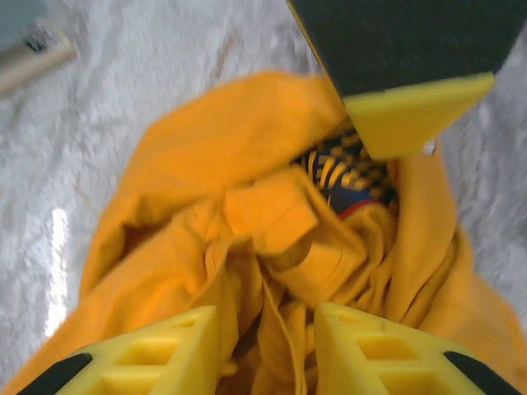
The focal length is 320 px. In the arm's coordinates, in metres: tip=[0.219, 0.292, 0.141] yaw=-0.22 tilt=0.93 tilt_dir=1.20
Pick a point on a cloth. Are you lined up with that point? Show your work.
Cloth: at (212, 221)
Spot straight below the gripper: (241, 336)
Error right in the image: about -0.017 m
Error up in the image: about 0.056 m
Image right, in the arm's axes = (cos(yaw), sin(yaw)) = (cos(-0.22), sin(-0.22)) = (0.976, -0.218)
Image up, in the arm's axes = (-sin(yaw), cos(yaw)) = (0.218, 0.976)
Move = error right * image right + error up * image up = -0.017 * (0.976, -0.218) + 0.056 * (0.218, 0.976) = (-0.004, 0.058) m
Goal = tip + move = (0.219, 0.292) + (-0.004, 0.058) = (0.215, 0.350) m
Length of the move = sqrt((-0.004)^2 + 0.058^2) = 0.058 m
Lined up (within 0.02 m)? 0.058 >= 0.02, so no
